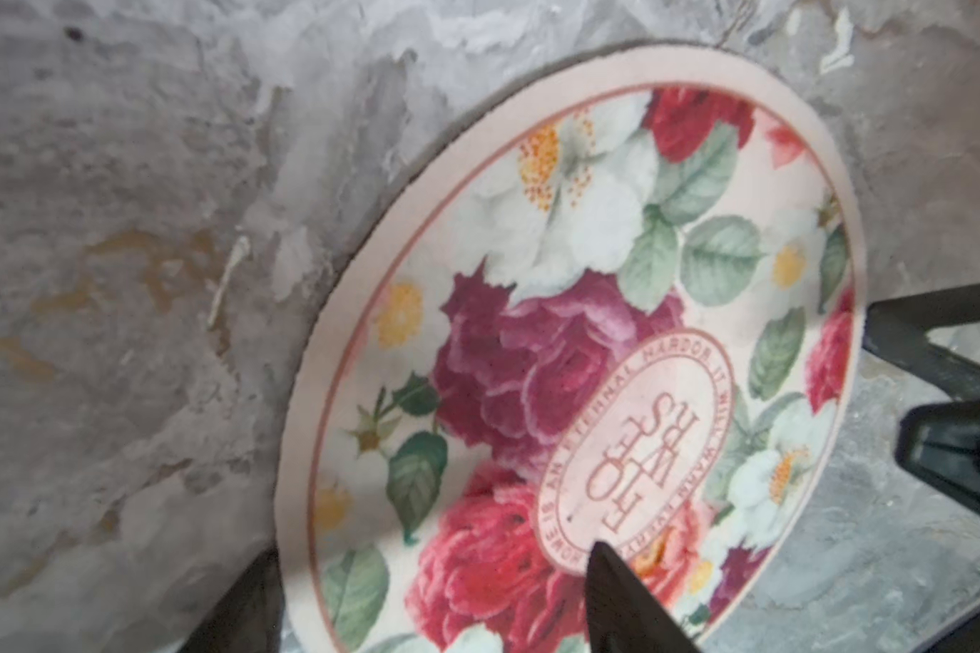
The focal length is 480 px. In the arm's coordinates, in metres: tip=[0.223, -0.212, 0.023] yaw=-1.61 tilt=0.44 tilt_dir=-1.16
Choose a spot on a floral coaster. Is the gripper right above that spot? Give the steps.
Floral coaster: pixel (578, 368)
Where the gripper would land: (421, 528)
Error right in the image ~ 0.038 m
Error up in the image ~ 0.029 m
Image right, in the arm's axes = (cos(yaw), sin(yaw)) = (cos(-1.61), sin(-1.61)) = (-0.039, -0.999)
Image up, in the arm's axes = (-sin(yaw), cos(yaw)) = (0.999, -0.039)
Move = error right * image right + error up * image up = 0.038 * (-0.039, -0.999) + 0.029 * (0.999, -0.039) = (0.027, -0.039) m
Goal = tip + move = (0.223, -0.212) + (0.027, -0.039) = (0.250, -0.251) m
Distance to move = sqrt(0.027**2 + (-0.039)**2) = 0.047 m
Lined up (within 0.02 m)? 0.047 >= 0.02, so no
